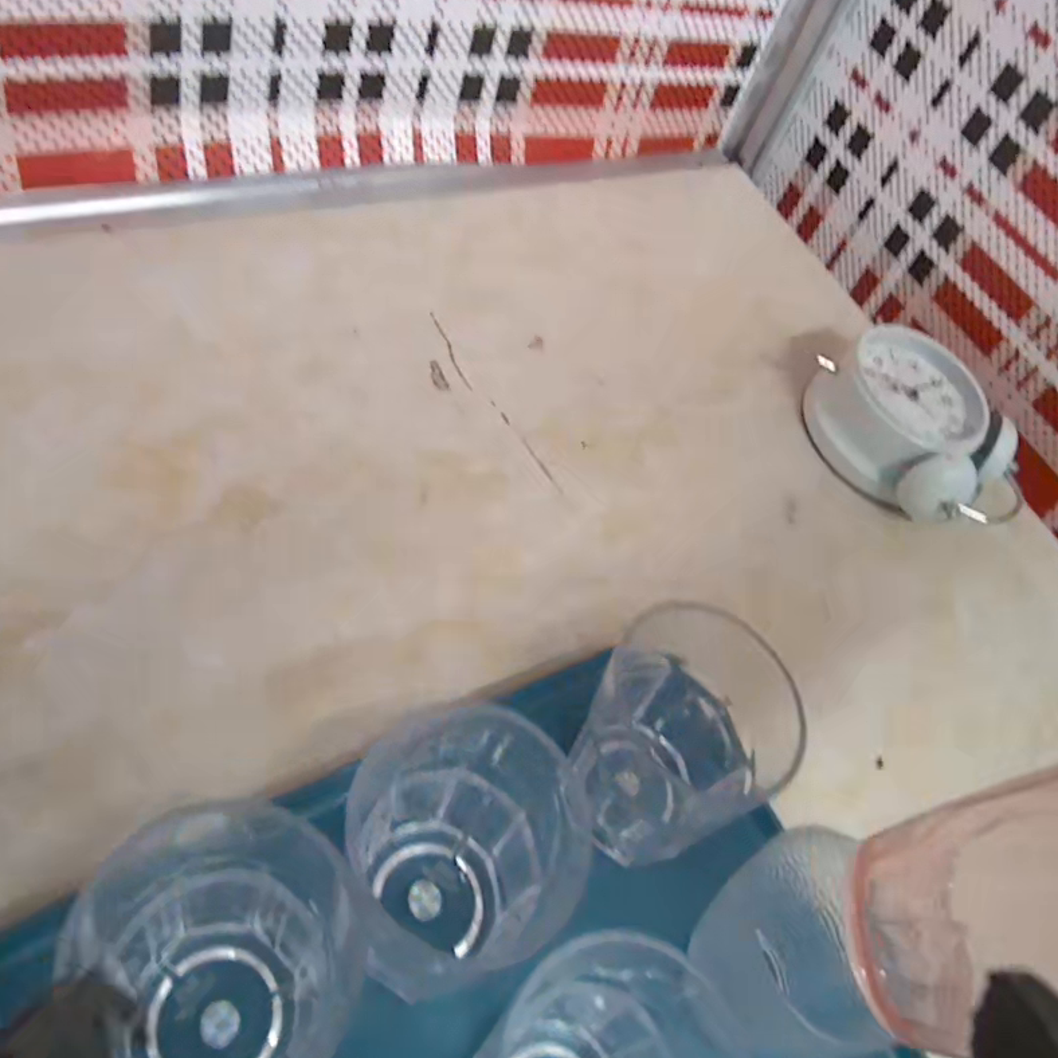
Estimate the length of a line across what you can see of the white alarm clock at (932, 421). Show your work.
Physical span ≈ 11.2 cm
Endpoints: (858, 490), (976, 382)
Span in the image = sqrt((976 - 858)^2 + (490 - 382)^2) = 160 px
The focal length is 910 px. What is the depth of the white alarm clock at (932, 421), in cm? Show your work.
Depth = focal length * physical span / span in the image = 910 * 11.2 / 160 = 63.7 cm
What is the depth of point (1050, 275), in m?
0.677
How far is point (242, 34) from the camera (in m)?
0.563
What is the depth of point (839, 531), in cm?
58.1
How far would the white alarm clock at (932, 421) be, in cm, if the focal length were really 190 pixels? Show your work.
Depth = focal length * physical span / span in the image = 190 * 11.2 / 160 = 13.3 cm
